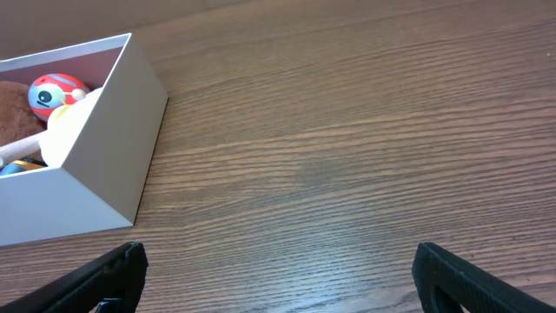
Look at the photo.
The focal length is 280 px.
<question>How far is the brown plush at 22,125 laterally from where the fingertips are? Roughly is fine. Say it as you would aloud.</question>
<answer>left twenty-six centimetres</answer>
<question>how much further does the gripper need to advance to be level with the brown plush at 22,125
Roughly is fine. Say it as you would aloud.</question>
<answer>twenty centimetres</answer>
